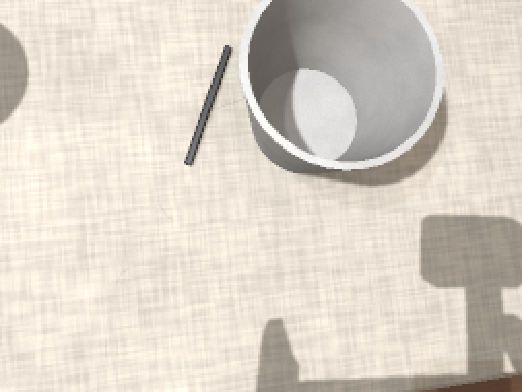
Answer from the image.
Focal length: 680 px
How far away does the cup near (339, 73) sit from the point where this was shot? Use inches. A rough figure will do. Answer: about 13 in
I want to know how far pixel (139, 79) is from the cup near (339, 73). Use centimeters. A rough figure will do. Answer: about 10 cm
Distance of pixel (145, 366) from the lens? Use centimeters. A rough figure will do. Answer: about 32 cm
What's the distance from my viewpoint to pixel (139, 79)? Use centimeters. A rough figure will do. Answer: about 33 cm
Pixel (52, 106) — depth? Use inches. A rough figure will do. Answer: about 13 in
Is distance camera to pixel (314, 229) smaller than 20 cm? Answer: nope
